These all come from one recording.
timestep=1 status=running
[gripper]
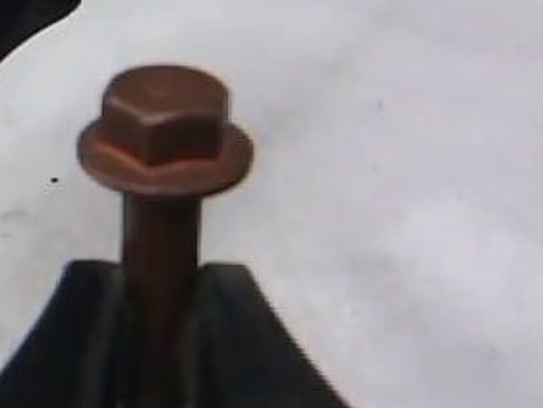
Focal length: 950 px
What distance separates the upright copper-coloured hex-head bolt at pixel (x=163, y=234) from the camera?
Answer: I'd estimate 11.1 centimetres.
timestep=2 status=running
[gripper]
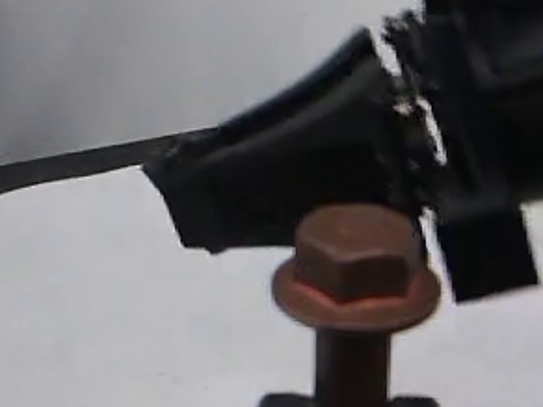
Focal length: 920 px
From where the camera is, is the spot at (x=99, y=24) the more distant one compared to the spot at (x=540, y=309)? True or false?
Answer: True
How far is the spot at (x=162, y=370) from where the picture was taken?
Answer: That's 55.6 centimetres.
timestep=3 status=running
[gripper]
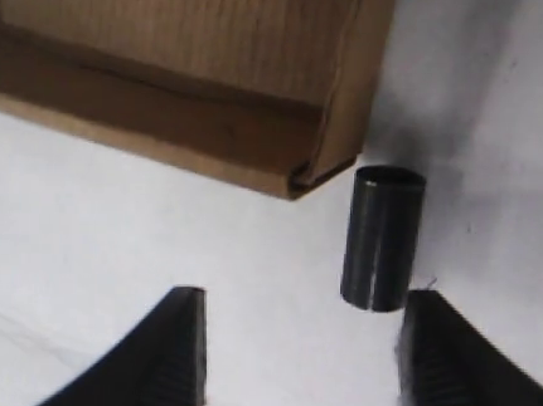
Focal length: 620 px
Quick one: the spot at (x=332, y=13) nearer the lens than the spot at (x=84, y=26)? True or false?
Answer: True
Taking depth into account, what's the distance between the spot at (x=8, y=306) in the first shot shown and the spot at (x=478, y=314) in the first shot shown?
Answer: Straight line: 22.2 centimetres.
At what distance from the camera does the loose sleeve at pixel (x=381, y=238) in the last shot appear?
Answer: It's about 15.7 centimetres away.
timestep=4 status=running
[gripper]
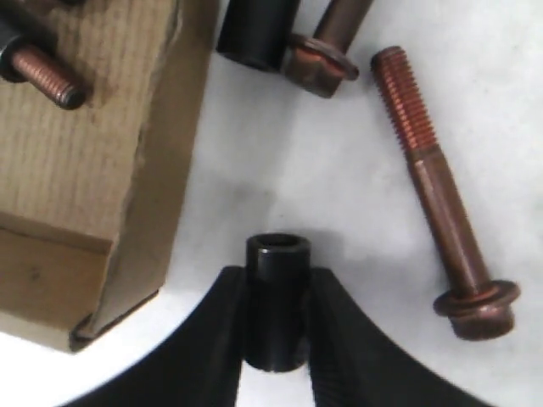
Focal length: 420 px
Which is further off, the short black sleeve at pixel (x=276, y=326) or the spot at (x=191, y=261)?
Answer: The spot at (x=191, y=261) sits farther back.
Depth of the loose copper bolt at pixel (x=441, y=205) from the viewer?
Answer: Around 10.8 centimetres.
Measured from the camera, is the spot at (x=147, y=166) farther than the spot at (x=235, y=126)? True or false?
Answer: False
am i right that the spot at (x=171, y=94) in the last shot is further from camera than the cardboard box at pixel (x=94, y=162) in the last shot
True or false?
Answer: False
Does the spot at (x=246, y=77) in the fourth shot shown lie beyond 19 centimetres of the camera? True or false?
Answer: False
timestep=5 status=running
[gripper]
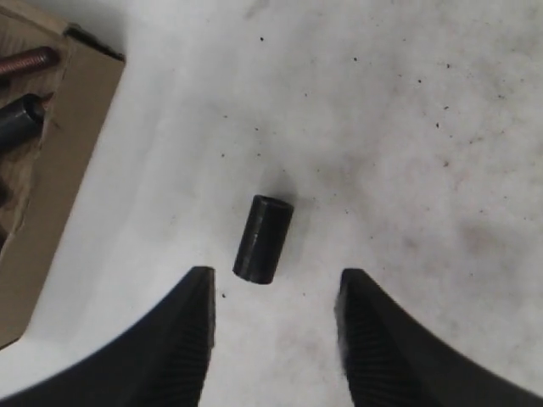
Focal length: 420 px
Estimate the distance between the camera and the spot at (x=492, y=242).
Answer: That's 17.0 centimetres.
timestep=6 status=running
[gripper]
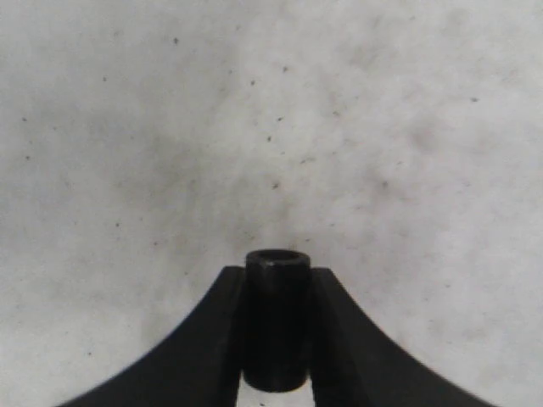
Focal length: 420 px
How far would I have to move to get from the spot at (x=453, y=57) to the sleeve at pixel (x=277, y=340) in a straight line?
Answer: It's about 11.6 centimetres.
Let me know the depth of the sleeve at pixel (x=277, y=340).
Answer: It's 10.5 centimetres away.
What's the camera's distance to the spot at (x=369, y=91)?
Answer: It's 14.6 centimetres away.
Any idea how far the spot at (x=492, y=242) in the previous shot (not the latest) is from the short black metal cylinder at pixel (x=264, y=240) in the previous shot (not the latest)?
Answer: I get 9.2 centimetres.
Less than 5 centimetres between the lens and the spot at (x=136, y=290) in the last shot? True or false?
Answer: False
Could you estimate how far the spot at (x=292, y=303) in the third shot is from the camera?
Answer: About 19.4 centimetres from the camera.
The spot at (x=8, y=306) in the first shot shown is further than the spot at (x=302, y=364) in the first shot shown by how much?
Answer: It's 36.3 centimetres farther away.
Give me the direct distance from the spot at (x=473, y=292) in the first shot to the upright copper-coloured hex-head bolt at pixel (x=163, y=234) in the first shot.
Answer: Around 39.3 centimetres, point to point.
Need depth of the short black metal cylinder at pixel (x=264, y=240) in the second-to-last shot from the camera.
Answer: The camera is 17.3 centimetres from the short black metal cylinder at pixel (x=264, y=240) in the second-to-last shot.
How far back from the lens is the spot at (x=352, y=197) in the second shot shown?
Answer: Looks like 24.9 centimetres.
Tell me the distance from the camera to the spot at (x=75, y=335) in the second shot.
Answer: 56.6 centimetres or so.
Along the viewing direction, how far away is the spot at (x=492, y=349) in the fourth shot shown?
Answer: Roughly 11.9 centimetres from the viewpoint.
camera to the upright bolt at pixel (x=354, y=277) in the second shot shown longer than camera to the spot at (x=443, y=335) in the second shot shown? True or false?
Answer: False
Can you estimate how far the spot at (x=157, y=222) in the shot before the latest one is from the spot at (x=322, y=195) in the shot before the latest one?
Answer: Roughly 7.8 centimetres in a straight line.
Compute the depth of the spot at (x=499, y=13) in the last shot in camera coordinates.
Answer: It's 15.3 centimetres away.
